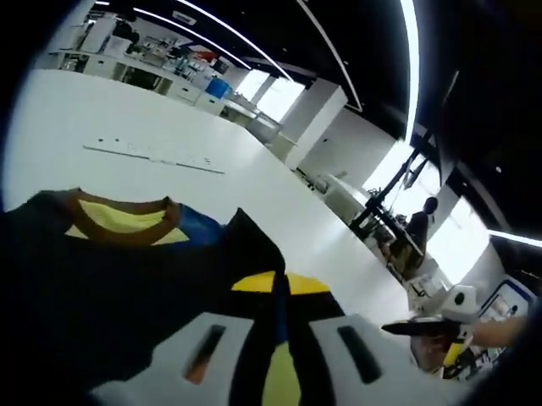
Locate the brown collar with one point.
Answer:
(118, 222)

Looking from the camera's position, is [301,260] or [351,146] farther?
[351,146]

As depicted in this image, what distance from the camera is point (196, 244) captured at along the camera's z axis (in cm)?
17.2

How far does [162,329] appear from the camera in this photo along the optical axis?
0.265 ft

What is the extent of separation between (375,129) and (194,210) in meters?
5.270

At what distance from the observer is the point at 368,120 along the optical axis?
4.313 metres

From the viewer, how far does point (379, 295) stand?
333 mm

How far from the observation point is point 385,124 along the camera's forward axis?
13.306 ft

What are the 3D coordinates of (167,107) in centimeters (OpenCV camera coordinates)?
(-40.0, -32.2, 48.8)

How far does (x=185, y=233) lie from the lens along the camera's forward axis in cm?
17.2

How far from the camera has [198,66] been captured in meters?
4.116

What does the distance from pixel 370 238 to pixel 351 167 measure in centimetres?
323.8

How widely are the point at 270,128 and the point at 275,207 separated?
94.45 inches

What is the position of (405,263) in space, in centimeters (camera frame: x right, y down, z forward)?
(112.4, 58.7, 121.3)

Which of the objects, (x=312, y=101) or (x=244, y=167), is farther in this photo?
(x=312, y=101)

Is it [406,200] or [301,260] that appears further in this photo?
[406,200]

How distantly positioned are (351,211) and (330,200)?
365mm

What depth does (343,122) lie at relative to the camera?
4.665 metres
